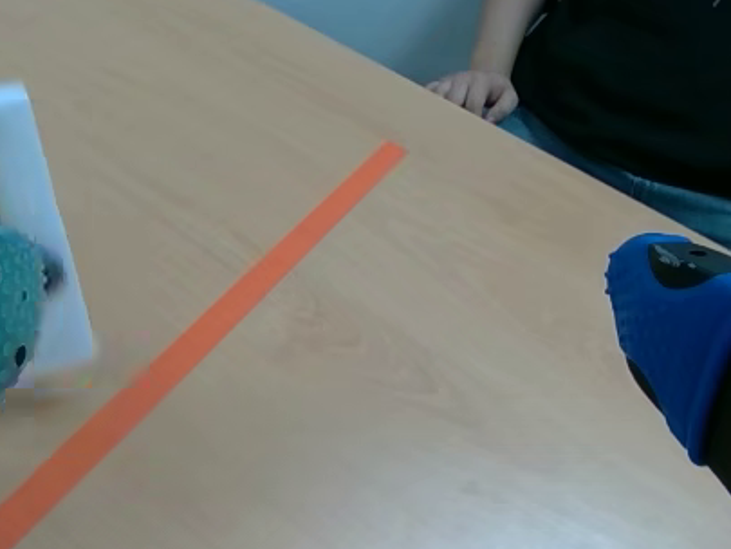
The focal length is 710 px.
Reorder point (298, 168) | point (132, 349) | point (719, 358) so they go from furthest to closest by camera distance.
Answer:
point (298, 168), point (132, 349), point (719, 358)

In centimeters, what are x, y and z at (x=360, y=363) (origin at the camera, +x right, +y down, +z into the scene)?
(-0.3, 5.3, 42.8)

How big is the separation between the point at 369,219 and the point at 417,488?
20.2cm

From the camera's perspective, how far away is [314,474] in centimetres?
37.6

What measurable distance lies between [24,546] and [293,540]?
0.120 m

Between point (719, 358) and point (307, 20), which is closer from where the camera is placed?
point (719, 358)

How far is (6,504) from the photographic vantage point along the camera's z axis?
1.090 ft

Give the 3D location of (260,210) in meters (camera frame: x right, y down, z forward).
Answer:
(-0.072, -0.045, 0.492)

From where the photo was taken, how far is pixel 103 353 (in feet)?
1.292

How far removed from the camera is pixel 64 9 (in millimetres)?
594

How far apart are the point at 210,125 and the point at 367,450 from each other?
282mm

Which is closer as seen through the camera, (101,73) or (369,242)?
(369,242)

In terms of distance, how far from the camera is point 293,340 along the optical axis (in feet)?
1.405

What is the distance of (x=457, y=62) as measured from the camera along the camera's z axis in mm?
1151

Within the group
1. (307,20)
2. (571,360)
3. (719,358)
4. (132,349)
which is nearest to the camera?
(719,358)

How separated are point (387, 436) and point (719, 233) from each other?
1.924 feet

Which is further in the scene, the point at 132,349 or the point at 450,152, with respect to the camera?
the point at 450,152

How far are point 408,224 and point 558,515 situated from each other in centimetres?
22.4

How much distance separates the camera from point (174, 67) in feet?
1.885

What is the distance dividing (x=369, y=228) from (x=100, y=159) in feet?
0.629

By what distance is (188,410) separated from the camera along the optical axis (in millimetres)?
383

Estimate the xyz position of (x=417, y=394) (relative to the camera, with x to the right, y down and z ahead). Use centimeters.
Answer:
(3.1, 7.1, 42.3)

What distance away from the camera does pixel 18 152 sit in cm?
25.9
